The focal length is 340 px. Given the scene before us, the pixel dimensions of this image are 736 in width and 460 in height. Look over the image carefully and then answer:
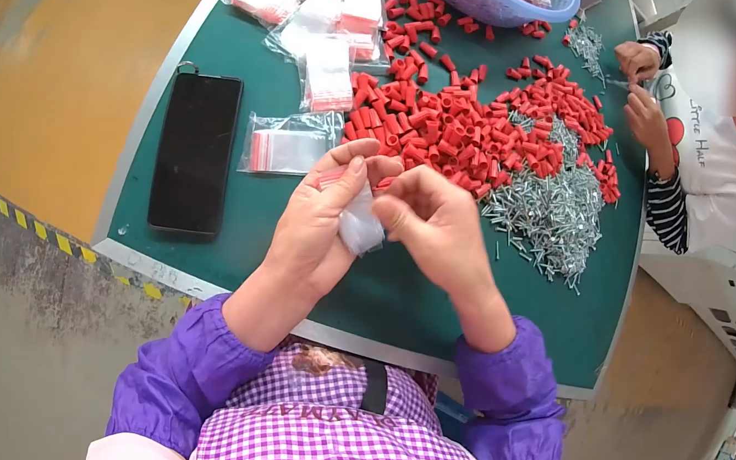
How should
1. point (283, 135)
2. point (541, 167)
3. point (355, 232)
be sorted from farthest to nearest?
1. point (541, 167)
2. point (283, 135)
3. point (355, 232)

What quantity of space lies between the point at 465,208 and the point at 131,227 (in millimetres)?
318

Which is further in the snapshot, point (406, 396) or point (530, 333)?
point (406, 396)

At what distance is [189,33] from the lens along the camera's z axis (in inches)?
11.66

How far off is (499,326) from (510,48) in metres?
0.387

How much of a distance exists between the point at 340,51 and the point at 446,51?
0.151 metres

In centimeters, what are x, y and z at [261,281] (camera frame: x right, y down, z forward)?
(-8.2, 4.0, 25.1)

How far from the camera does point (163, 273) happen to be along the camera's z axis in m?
0.294

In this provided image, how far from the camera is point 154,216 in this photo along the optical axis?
0.279m

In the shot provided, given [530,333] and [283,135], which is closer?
[530,333]

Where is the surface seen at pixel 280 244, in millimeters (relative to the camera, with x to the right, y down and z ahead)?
(-65, 11, 248)

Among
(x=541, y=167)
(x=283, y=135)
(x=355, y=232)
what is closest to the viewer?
(x=355, y=232)

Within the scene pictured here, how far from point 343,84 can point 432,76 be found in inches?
4.67

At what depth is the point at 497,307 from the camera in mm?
267

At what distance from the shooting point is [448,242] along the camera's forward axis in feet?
0.825

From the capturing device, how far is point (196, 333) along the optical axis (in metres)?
0.247

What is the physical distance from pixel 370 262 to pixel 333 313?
0.219ft

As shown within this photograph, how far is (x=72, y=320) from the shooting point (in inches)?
33.77

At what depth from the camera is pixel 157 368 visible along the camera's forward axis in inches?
9.43

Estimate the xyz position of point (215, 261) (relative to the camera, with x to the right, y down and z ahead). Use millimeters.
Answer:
(-151, 32, 311)

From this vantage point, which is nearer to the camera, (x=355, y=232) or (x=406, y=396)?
(x=355, y=232)

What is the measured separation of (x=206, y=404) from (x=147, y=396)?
0.179 ft

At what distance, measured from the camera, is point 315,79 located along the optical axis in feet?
1.058
